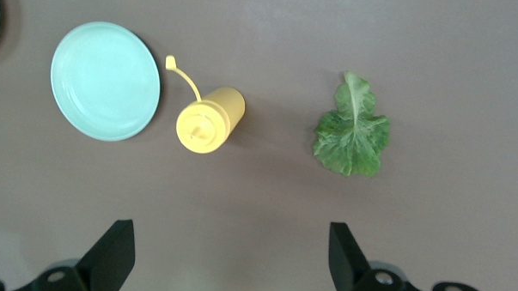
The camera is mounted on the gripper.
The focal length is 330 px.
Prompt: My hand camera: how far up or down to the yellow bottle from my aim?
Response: Roughly 0.7 inches up.

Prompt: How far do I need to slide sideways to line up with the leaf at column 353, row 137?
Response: Close to 6.5 inches to the right.

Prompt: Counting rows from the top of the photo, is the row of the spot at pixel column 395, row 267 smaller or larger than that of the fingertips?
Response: The row number is larger for the spot at pixel column 395, row 267.

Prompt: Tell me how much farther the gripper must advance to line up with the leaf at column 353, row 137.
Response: 14.2 inches ahead.

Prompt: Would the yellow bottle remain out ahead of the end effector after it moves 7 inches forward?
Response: yep

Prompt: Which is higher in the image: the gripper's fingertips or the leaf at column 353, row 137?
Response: The leaf at column 353, row 137 is higher in the image.

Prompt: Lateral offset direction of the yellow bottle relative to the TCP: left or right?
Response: Looks like left.

